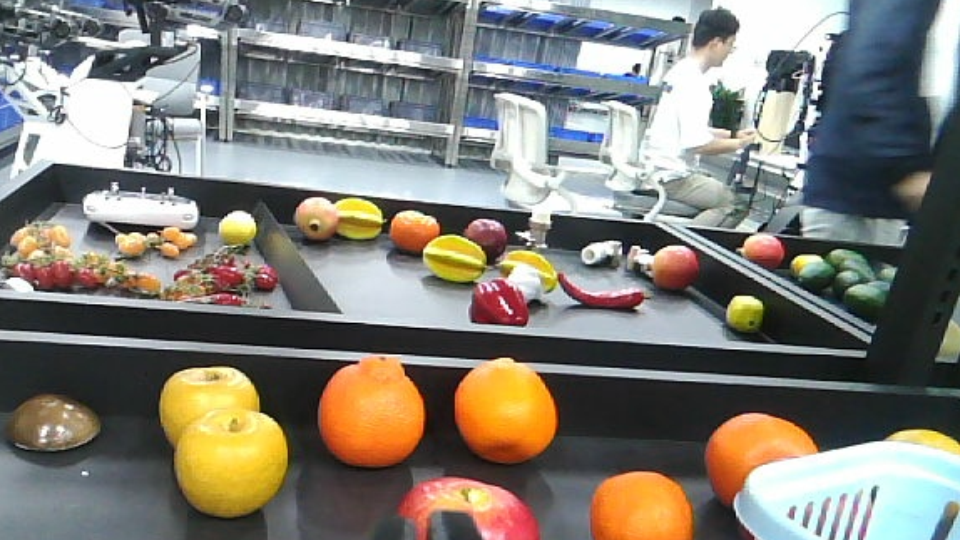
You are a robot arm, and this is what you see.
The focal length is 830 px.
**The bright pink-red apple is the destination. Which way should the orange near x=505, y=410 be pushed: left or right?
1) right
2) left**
1

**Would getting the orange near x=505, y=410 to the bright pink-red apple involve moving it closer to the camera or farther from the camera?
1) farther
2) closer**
1

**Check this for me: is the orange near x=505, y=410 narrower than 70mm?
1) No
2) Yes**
1

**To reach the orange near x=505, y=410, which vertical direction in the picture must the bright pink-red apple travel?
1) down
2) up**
1

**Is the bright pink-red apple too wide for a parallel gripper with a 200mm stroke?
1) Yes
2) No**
2

